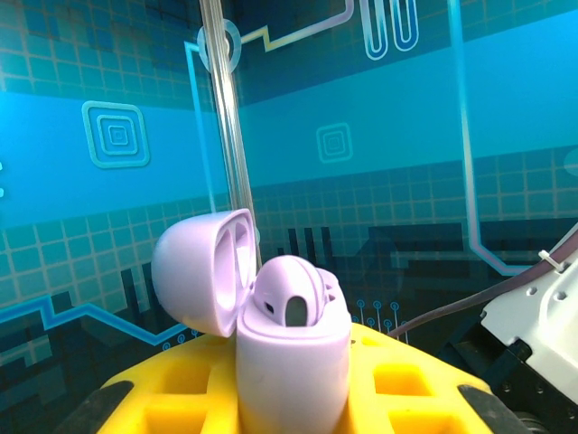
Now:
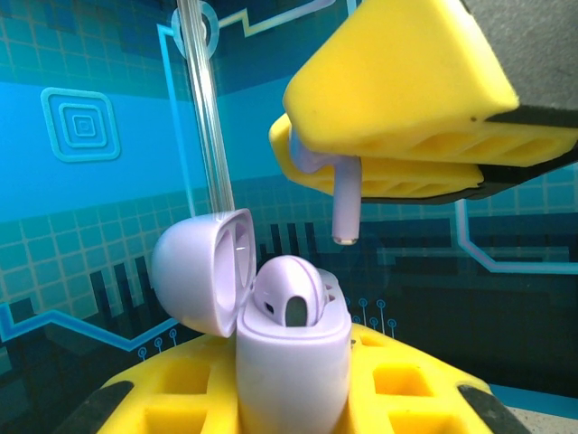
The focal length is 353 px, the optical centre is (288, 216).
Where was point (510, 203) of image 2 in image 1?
[520, 208]
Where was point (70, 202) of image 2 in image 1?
[105, 204]
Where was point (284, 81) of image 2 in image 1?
[301, 93]
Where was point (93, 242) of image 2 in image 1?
[124, 242]
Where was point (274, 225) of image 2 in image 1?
[291, 229]
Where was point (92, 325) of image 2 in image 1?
[122, 319]
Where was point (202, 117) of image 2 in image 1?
[225, 126]
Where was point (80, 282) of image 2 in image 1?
[112, 279]
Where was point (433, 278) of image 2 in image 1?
[445, 280]
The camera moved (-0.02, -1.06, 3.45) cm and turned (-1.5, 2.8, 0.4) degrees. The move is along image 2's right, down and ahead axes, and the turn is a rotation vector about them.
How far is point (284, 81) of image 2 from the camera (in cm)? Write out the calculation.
Same point in image 1: (301, 93)
Lens distortion: small
With the camera's turn undone = (301, 93) rotated by (1.5, -2.8, -0.4) degrees = (283, 83)
Parallax in y = 83 − 81 = 2 px, too small to triangulate
Depth by eye ≈ 70.4 cm
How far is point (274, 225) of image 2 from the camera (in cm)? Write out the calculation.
Same point in image 1: (291, 229)
Lens distortion: small
With the camera's turn undone = (291, 229) rotated by (1.5, -2.8, -0.4) degrees = (274, 220)
Parallax in y = 220 − 225 = -5 px, too small to triangulate
Depth by eye ≈ 78.4 cm
